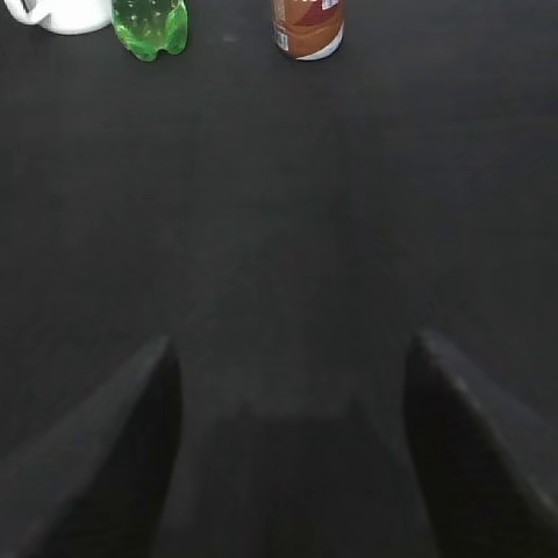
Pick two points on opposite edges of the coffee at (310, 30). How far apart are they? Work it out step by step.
Physical size ≈ 5.3 cm
Edges: (273, 30), (343, 30)
Size in pixels = 343 - 273 = 70 px
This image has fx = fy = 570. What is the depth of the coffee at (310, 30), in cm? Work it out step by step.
Depth = focal length * physical size / size in pixels = 570 * 5.3 / 70 = 43.2 cm
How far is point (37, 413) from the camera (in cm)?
29.7
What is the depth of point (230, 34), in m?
0.478
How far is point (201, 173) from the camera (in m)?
0.387
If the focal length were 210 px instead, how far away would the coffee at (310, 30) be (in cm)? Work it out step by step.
Depth = focal length * physical size / size in pixels = 210 * 5.3 / 70 = 15.9 cm
